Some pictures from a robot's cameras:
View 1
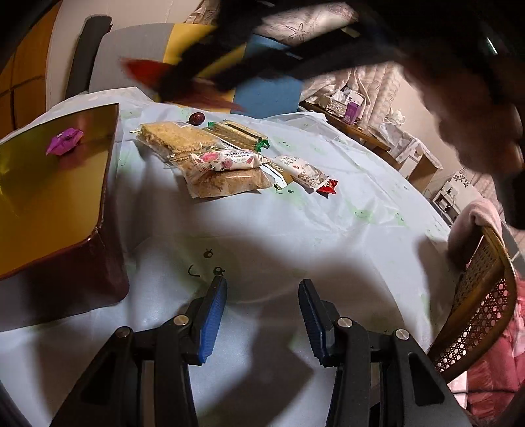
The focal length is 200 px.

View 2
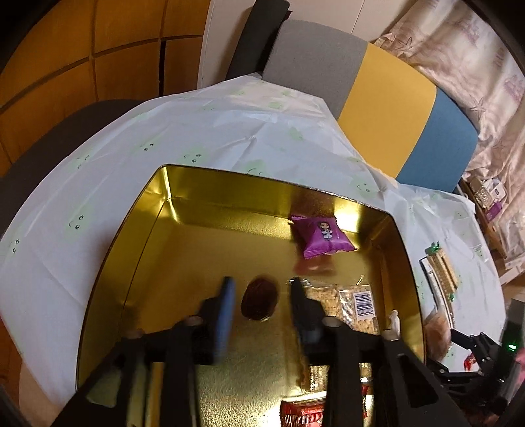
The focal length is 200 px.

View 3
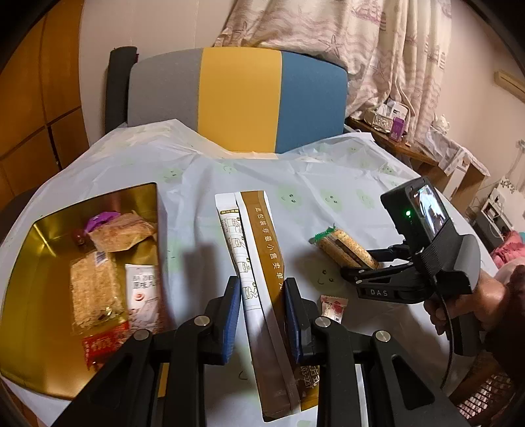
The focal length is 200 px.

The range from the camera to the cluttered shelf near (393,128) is 844 mm.
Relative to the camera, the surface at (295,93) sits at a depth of 802 mm.
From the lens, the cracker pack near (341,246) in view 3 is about 271 mm away.
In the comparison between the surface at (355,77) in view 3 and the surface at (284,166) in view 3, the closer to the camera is the surface at (284,166) in view 3.
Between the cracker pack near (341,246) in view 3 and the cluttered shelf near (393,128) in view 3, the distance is 1039 mm.
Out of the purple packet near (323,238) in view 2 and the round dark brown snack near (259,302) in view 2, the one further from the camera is the purple packet.
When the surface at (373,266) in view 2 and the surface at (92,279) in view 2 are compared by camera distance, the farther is the surface at (373,266) in view 2.
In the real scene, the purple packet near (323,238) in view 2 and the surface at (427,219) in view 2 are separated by 326 mm, point to point.
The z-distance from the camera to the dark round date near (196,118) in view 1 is 307 mm.
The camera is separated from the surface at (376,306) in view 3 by 218 mm.
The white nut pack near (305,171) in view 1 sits 277 mm from the camera.
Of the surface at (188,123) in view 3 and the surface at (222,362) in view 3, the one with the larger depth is the surface at (188,123) in view 3.
